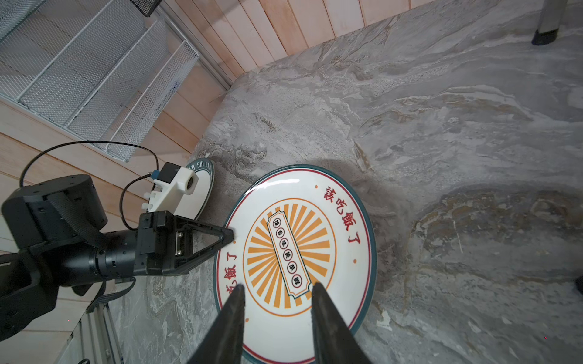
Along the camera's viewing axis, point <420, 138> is 0.234 metres out.
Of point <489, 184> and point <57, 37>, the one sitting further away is point <57, 37>.
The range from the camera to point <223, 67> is 0.698 metres.
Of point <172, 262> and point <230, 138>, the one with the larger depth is point <230, 138>.
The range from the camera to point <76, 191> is 0.219 metres.
